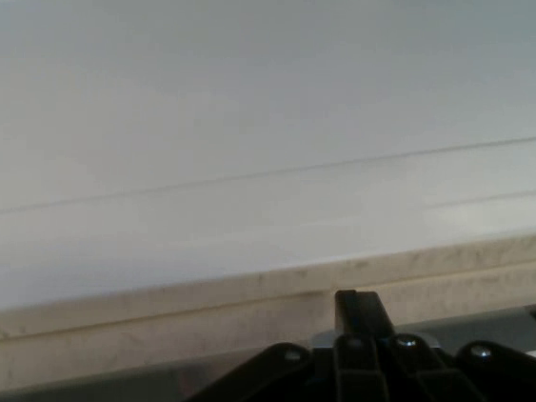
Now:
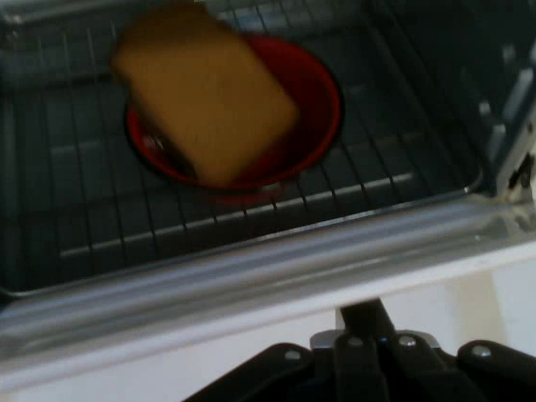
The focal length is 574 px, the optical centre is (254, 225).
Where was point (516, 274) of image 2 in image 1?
out of view
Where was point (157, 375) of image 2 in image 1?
out of view
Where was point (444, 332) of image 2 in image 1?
out of view
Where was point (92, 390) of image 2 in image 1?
out of view
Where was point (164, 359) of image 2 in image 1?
out of view
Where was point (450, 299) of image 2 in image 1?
out of view
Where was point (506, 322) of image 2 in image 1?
out of view
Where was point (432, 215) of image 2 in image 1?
out of view
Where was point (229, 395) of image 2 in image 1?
on the gripper
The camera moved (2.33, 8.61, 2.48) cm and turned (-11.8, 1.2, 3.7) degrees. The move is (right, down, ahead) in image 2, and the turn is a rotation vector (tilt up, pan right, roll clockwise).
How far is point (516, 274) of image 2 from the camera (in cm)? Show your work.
Match in image 1: out of view, so can't triangulate
Estimated depth ≈ 46.1 cm
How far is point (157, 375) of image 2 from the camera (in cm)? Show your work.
Match in image 1: out of view, so can't triangulate
Estimated depth ≈ 42.7 cm
